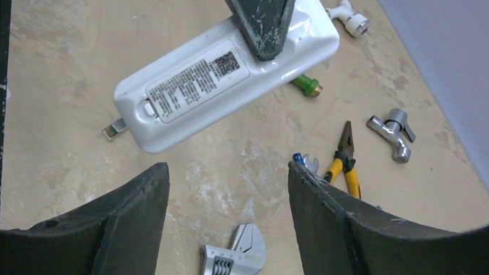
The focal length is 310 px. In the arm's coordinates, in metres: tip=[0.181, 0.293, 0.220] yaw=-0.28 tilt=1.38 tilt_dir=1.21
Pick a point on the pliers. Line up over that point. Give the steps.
Pliers: pixel (344, 164)
Where the gripper would land: (158, 240)
Offset right in the picture ≈ 0.240 m
Offset up in the picture ≈ 0.111 m
Picture right, in the arm's axes = (cos(yaw), sin(yaw)) = (cos(-0.28), sin(-0.28)) = (0.961, -0.276)
Picture up, in the arm's axes = (-sin(yaw), cos(yaw)) = (0.276, 0.961)
Move = offset right * picture right + offset up * picture up = 0.240 * (0.961, -0.276) + 0.111 * (0.276, 0.961) = (0.261, 0.040) m
Goal = tip + move = (0.181, 0.293) + (0.261, 0.040) = (0.442, 0.333) m
Distance to move = sqrt(0.261^2 + 0.040^2) = 0.264 m
Already lined up (within 0.02 m)? 0.264 >= 0.02, so no
